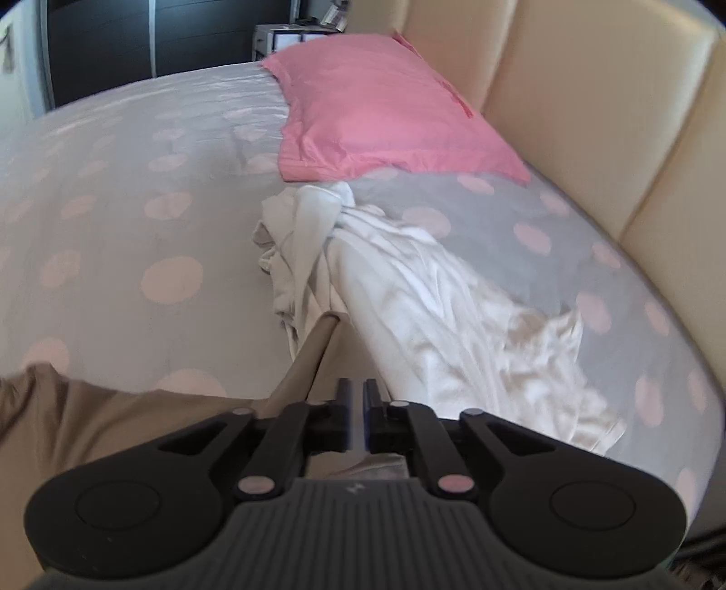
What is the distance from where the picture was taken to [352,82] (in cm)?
55.1

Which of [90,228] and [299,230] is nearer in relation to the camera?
[299,230]

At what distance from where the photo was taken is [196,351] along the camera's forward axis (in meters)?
0.277

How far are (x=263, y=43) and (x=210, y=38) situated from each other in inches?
25.56

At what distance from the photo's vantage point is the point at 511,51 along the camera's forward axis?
57.1 cm

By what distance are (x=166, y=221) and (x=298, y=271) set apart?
0.254 metres

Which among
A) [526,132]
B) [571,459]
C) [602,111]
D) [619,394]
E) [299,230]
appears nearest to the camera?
[571,459]

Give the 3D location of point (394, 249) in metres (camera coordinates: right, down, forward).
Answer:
(0.030, -0.053, 0.299)

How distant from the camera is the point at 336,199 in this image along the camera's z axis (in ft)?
1.001

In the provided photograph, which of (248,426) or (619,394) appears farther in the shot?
(619,394)

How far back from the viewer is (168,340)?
27.8 centimetres

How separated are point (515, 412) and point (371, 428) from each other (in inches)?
8.55

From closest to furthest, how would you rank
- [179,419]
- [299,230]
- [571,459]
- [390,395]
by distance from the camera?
[571,459]
[390,395]
[179,419]
[299,230]

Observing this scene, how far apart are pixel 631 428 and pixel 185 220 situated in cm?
60.2

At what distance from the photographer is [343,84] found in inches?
21.66

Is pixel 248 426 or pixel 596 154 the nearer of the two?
pixel 248 426

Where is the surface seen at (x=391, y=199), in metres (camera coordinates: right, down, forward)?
(0.045, -0.159, 0.477)

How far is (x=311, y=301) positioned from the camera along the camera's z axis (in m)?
0.249

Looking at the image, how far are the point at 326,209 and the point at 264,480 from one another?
0.261 m

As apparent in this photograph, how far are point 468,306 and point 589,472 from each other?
25.8 centimetres

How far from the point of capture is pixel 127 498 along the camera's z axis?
1.79 inches

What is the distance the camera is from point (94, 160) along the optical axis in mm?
477

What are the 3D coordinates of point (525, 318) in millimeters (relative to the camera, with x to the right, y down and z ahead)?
(181, 10, 344)
